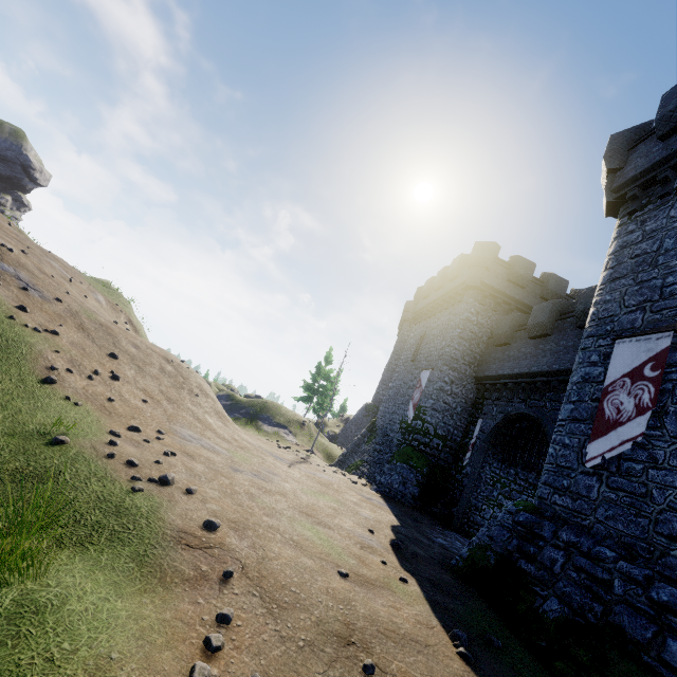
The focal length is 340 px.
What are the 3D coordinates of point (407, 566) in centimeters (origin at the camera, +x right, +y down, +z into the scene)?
(175, 575, 854)

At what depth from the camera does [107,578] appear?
4227 millimetres

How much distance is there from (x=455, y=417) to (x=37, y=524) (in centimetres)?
2005

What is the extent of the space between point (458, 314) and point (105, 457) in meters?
20.7

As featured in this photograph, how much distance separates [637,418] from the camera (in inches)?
330

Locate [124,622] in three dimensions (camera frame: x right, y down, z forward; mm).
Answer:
(-2350, 3115, 3713)

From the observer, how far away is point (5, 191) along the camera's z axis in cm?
6594

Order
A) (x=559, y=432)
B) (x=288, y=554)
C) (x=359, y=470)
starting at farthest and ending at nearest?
1. (x=359, y=470)
2. (x=559, y=432)
3. (x=288, y=554)

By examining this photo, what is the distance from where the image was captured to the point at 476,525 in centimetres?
1756

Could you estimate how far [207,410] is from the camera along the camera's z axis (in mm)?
15234

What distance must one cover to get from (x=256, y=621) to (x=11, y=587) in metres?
2.73

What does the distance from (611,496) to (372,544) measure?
19.7ft

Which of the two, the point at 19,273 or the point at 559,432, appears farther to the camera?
the point at 19,273

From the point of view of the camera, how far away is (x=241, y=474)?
9961mm

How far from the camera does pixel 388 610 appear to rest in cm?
587

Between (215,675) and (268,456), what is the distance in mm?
11357

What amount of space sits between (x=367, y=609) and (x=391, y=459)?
49.2ft

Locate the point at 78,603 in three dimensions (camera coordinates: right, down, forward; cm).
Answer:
(-279, 285, 364)

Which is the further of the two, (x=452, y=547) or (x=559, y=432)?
(x=452, y=547)

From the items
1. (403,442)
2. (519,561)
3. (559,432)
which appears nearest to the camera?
(519,561)

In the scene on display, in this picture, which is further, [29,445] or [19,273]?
[19,273]

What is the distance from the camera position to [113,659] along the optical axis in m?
3.24

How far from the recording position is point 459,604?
7.61 metres
